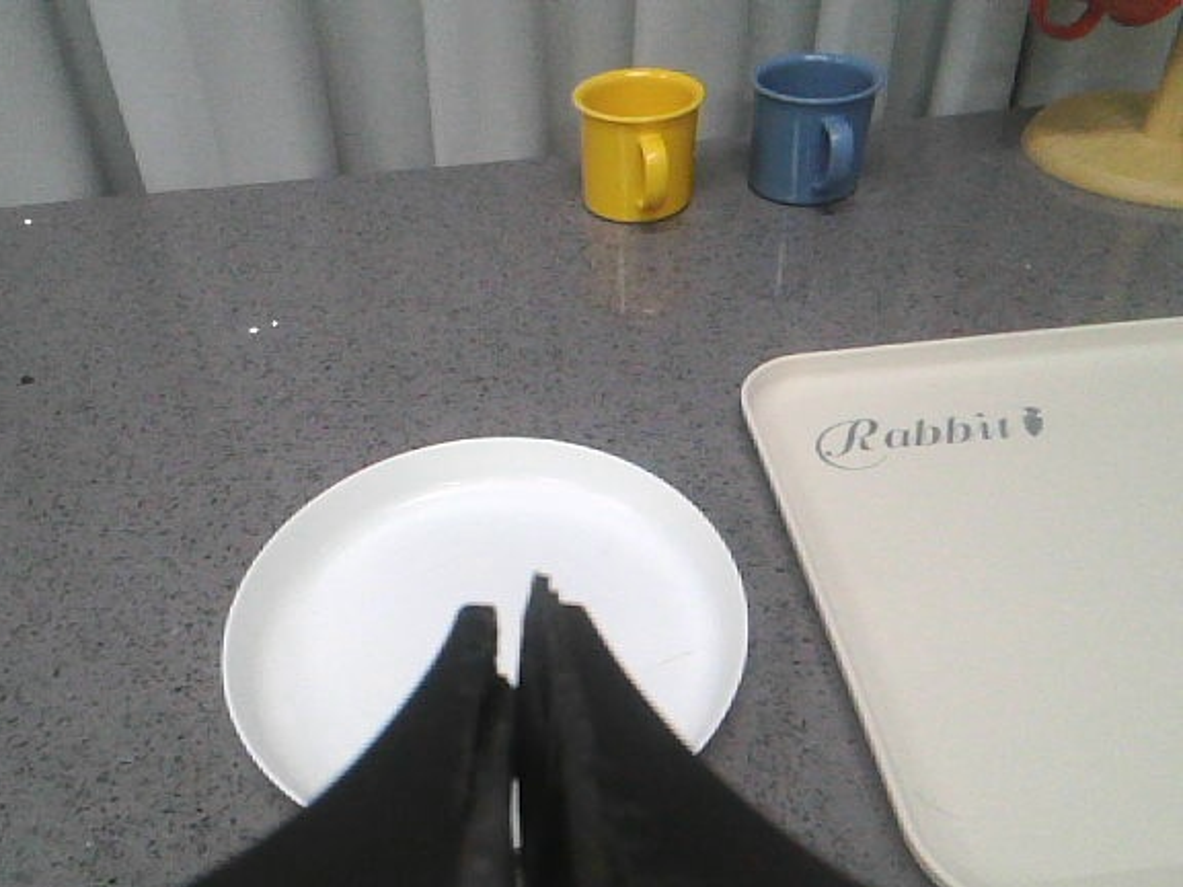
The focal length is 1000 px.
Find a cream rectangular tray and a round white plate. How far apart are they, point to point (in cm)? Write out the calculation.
Cream rectangular tray: pixel (980, 491), depth ≈ 40.5 cm
Round white plate: pixel (350, 600), depth ≈ 39.1 cm
Difference across the image ≈ 25.3 cm
Depth difference = 40.5 - 39.1 = 1.4 cm
Total distance = √(difference across the image² + depth difference²) = √(25.3² + 1.4²) = 25.3 cm
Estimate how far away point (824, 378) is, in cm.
47.1
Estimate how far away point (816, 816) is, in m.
0.311
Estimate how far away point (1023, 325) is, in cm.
49.8
